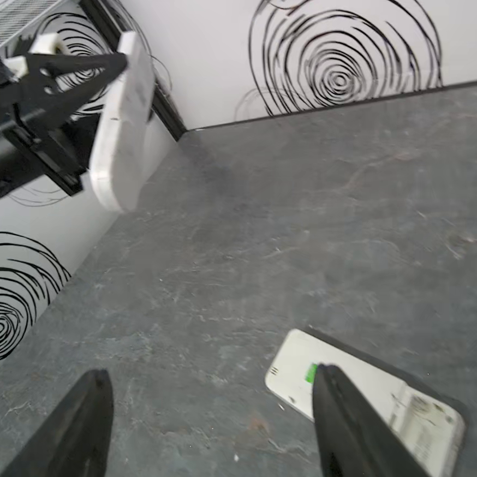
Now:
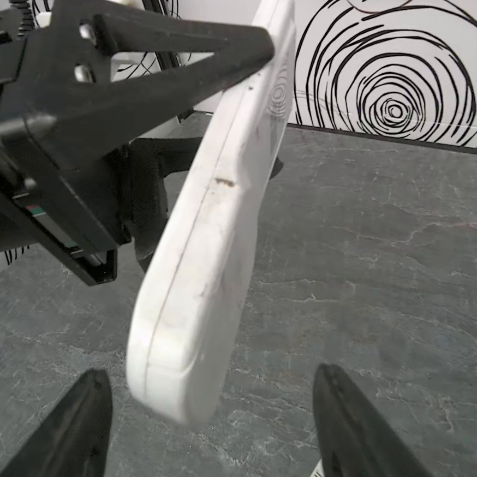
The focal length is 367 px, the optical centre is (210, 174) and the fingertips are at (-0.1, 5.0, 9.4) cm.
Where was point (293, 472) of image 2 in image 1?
[262, 375]
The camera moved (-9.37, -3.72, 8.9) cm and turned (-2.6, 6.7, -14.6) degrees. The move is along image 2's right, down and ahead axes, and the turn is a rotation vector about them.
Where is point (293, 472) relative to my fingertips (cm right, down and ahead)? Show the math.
Same point in image 1: (262, 375)
Lens distortion: small
With the camera's turn undone = (262, 375) rotated by (2.6, -6.7, 14.6) degrees = (170, 355)
Parallax in x = 170 - 293 = -123 px
Pixels from centre = 170 - 210 = -40 px
Depth = (focal length × move right - pixels from centre × move ahead) / parallax = (367 × (-9.37) - (-40) × 8.9) / (-123) = (-3438.79 - (-356)) / (-123) = -3082.79 / (-123) = 25.1 cm
Right of the camera ≈ 5.7 cm
Down from the camera ≈ 19.1 cm
From the fingertips = (right, down, depth) - fingertips = (5.7, 19.1, 25.1) - (-0.1, 5.0, 9.4) = (5.8, 14.1, 15.7) cm
Between the fingers? no
